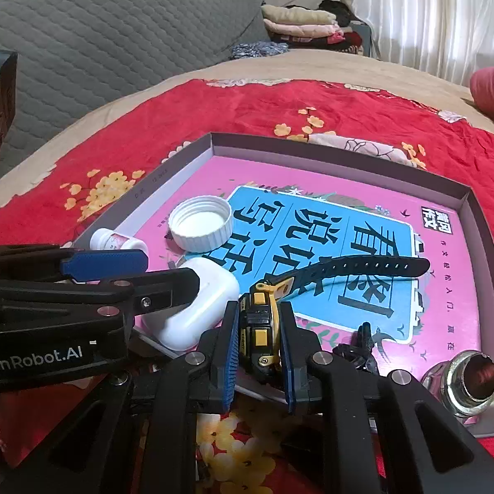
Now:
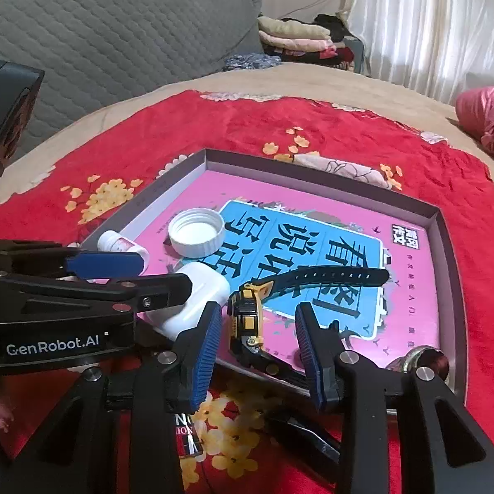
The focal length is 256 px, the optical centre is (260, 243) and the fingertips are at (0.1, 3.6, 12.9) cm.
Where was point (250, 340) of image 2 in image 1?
[262, 360]
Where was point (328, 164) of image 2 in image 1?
[346, 143]
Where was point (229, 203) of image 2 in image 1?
[239, 189]
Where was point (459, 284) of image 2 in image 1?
out of view
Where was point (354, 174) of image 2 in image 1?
[375, 153]
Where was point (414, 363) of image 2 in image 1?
[460, 375]
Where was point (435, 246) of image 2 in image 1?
[469, 230]
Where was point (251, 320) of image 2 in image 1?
[263, 334]
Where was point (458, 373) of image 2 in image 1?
out of view
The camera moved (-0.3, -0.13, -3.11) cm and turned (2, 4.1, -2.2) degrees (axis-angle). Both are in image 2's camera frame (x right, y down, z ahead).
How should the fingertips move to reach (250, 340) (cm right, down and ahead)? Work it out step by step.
In image 1: (262, 360)
Lens distortion: small
With the camera's turn undone = (262, 360) rotated by (-2, -4.1, 2.2) degrees = (239, 371)
Parallax in y = 371 - 340 = 31 px
Pixels from centre = 371 - 243 = 128 px
Depth = (focal length * move down - pixels from centre * move ahead) / parallax = (256 * (-0.13) - 128 * (-3.11)) / 31 = (-33.28 - (-398.08)) / 31 = 364.8 / 31 = 11.8 cm
Right of the camera ~ -0.5 cm
Down from the camera ~ 4.8 cm
From the fingertips = (right, down, depth) - fingertips = (-0.5, 4.8, 11.8) - (0.1, 3.6, 12.9) = (-0.6, 1.2, -1.1) cm
Would the fingertips close on that exact spot? yes
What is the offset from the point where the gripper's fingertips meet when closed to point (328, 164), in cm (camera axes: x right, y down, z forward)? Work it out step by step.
In image 1: (346, 143)
Lens distortion: too large to triangulate
Depth ~ 31.9 cm
Right of the camera ~ 9.0 cm
Down from the camera ~ -10.4 cm
From the fingertips = (right, down, depth) - fingertips = (9.0, -10.4, 31.9) - (0.1, 3.6, 12.9) = (8.9, -14.0, 19.0) cm
Would the fingertips close on that exact spot? no
